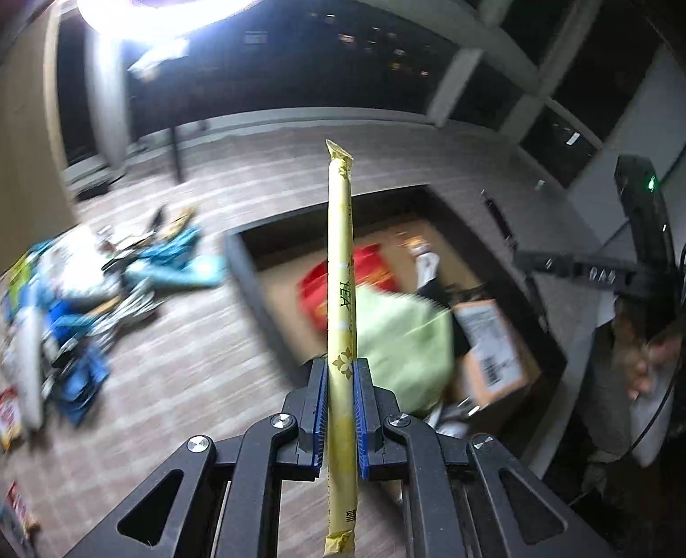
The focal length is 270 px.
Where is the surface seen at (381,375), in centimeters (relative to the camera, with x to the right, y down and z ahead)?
(3.1, 7.8, 21.1)

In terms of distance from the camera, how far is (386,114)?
665mm

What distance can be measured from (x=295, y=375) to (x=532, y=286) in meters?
0.223

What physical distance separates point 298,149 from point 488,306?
40.4cm

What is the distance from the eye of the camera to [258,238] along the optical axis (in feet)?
0.911

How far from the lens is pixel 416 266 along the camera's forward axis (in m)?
0.356

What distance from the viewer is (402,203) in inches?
15.57

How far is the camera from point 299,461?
0.062m

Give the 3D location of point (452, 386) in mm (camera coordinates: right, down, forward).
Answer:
(109, 105, 240)

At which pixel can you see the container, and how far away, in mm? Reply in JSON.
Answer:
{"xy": [246, 278], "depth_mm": 227}

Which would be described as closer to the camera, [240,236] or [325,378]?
[325,378]

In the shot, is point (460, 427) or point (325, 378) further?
point (460, 427)

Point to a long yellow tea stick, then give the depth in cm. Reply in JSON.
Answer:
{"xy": [341, 305], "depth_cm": 12.4}

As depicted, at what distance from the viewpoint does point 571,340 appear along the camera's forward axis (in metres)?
0.388

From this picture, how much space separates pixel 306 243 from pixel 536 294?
0.846ft

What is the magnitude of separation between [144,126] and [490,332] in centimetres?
61.5

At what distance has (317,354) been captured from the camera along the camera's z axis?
253 millimetres

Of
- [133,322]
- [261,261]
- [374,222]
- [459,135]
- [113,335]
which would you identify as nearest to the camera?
[113,335]

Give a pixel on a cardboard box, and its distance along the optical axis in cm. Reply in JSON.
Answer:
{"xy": [493, 350], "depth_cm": 25.0}

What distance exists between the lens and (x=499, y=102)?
35.47 inches
